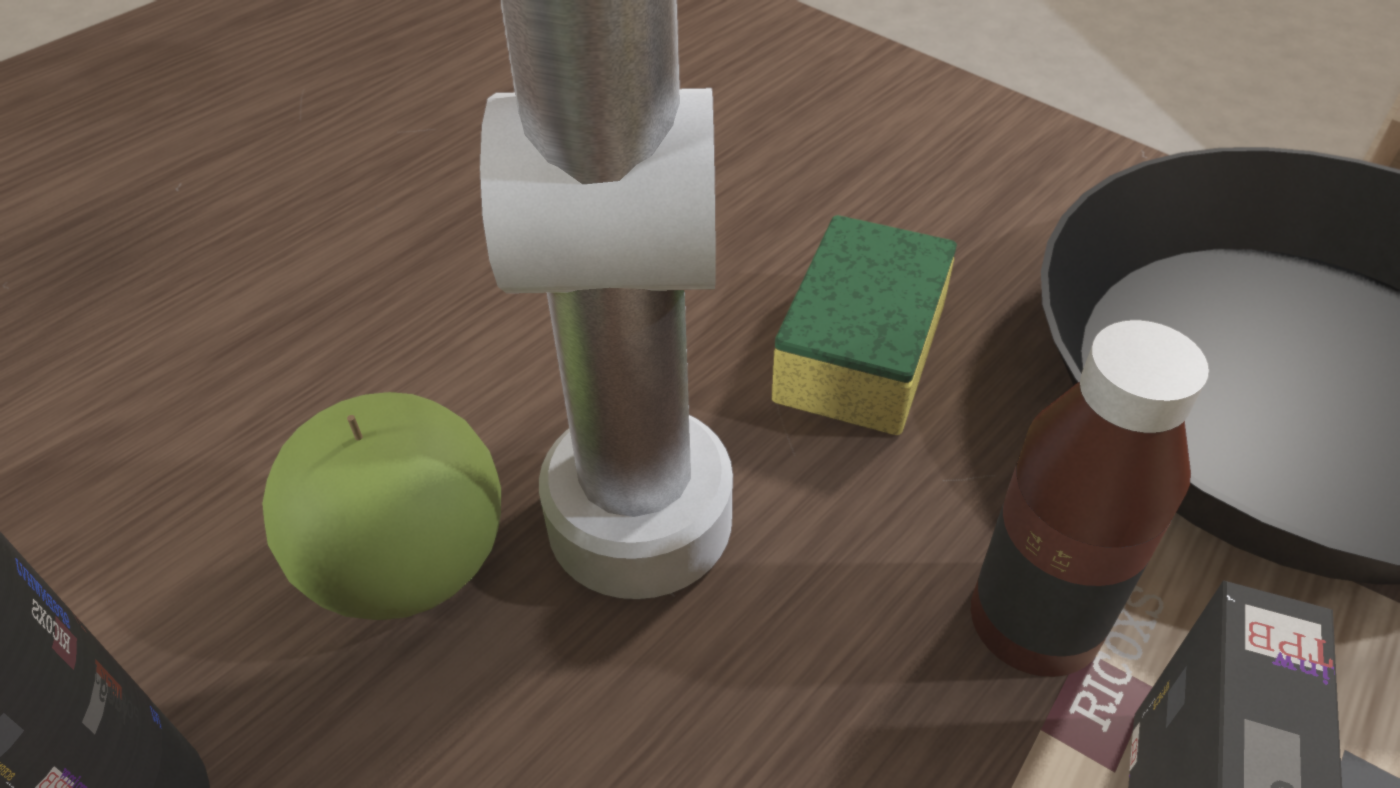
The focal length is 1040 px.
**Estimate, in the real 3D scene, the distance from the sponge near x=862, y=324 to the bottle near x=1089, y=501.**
approx 15.3 centimetres

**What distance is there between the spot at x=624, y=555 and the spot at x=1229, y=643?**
19.0 centimetres

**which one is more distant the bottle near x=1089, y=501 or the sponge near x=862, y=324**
The sponge, it's more distant.

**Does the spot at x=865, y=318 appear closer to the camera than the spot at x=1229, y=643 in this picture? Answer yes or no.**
no

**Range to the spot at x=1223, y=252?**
The spot at x=1223, y=252 sits about 51.0 centimetres away.

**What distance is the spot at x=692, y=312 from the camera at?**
The camera is 49.4 centimetres from the spot at x=692, y=312.

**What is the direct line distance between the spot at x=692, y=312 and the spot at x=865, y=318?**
Roughly 9.5 centimetres in a straight line.

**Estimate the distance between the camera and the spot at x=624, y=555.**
36.5 centimetres or so.

